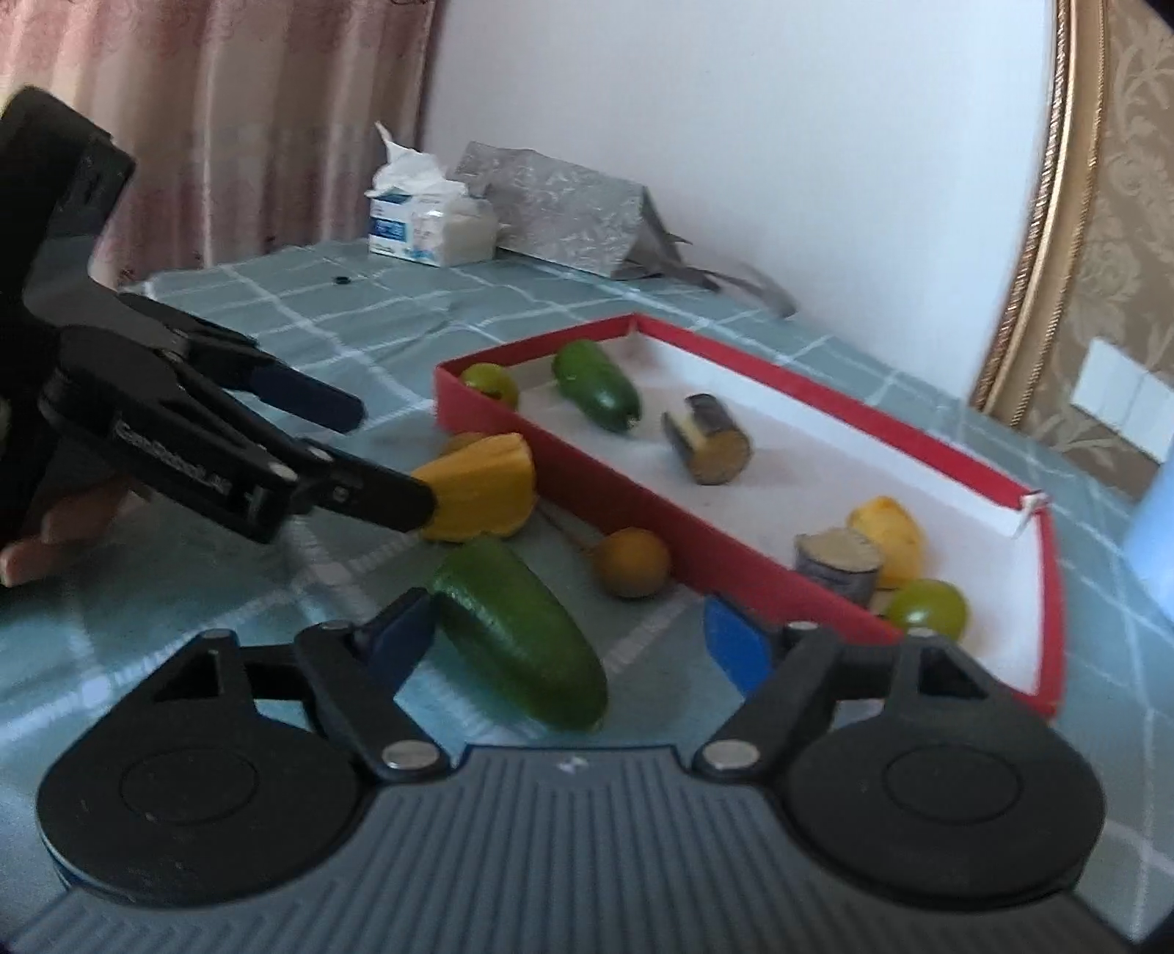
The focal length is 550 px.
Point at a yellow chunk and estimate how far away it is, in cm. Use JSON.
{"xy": [483, 485], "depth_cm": 19.6}
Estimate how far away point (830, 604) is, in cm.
16.3
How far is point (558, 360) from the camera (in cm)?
31.6
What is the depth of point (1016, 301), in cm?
45.9
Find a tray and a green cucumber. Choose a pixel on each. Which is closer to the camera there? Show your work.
Tray: pixel (829, 452), depth ~ 31.4 cm
Green cucumber: pixel (499, 614), depth ~ 12.3 cm
Depths: 12.3 < 31.4
Closer to the camera: green cucumber
